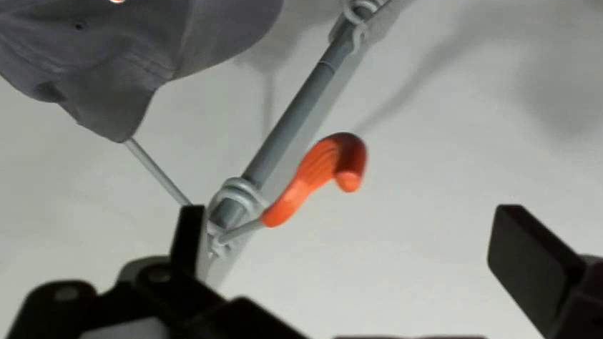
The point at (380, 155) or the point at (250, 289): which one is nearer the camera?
The point at (250, 289).
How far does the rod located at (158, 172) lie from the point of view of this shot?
16.8 in.
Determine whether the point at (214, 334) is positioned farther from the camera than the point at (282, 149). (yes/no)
No.
